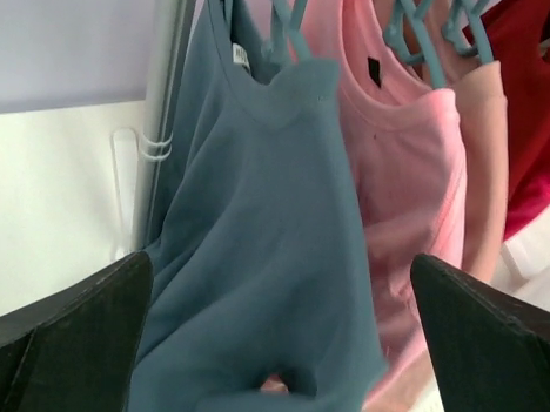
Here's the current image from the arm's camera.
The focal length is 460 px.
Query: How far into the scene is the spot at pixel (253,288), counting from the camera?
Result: ~0.288 m
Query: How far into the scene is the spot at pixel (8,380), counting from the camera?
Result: ~0.073 m
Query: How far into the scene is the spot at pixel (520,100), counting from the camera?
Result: ~0.376 m
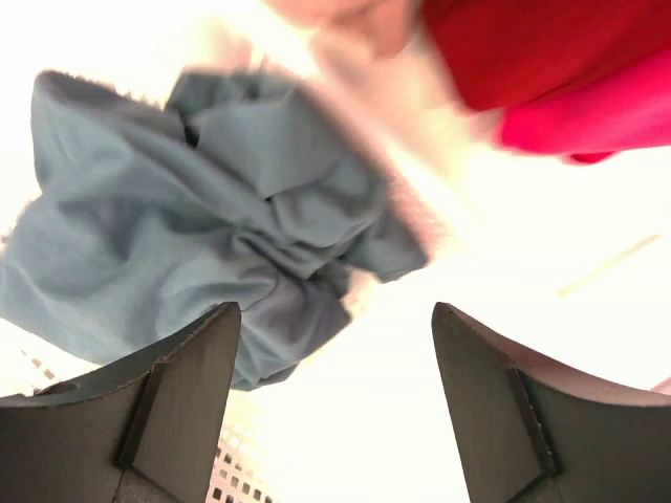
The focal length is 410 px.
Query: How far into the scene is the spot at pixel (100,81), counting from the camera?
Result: ~0.194 m
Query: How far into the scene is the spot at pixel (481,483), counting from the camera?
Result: ~0.103 m
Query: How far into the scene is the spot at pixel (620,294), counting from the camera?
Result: ~0.382 m
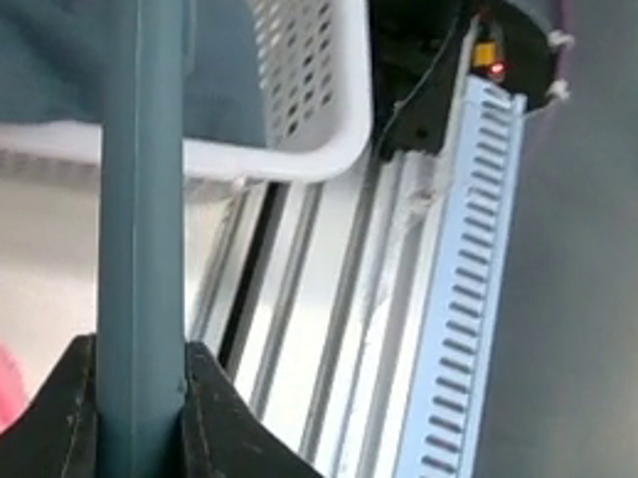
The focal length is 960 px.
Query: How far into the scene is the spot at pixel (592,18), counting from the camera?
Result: ~0.680 m
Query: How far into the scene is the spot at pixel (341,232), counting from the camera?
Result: ~0.531 m
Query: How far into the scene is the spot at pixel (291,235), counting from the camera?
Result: ~0.520 m
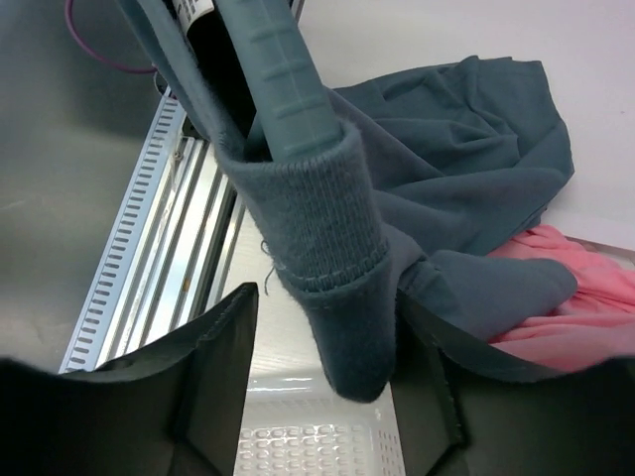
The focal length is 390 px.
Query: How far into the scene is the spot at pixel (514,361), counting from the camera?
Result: ~0.077 m
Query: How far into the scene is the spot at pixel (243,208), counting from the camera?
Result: ~0.468 m
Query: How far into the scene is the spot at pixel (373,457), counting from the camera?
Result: ~0.368 m
